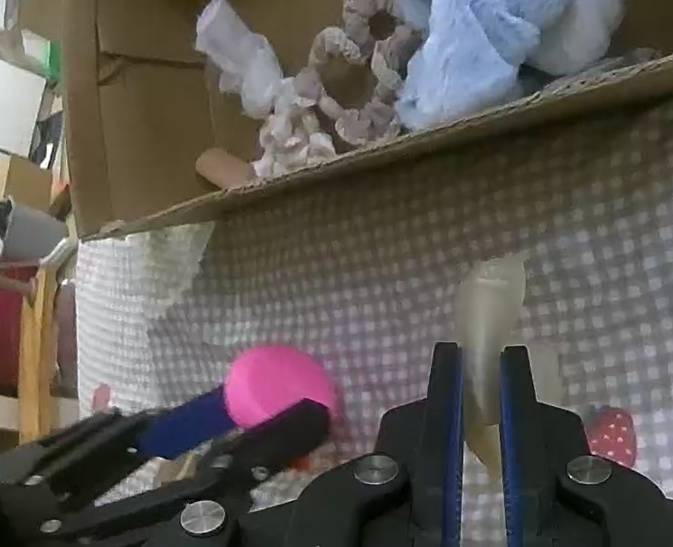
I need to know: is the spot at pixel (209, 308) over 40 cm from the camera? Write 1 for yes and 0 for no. 0
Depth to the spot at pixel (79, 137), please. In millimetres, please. 262
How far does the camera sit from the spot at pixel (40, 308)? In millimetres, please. 1508
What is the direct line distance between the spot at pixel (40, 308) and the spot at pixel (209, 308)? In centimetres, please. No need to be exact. 148
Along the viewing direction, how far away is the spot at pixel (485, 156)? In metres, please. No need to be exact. 0.20
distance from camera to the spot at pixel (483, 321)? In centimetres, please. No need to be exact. 13
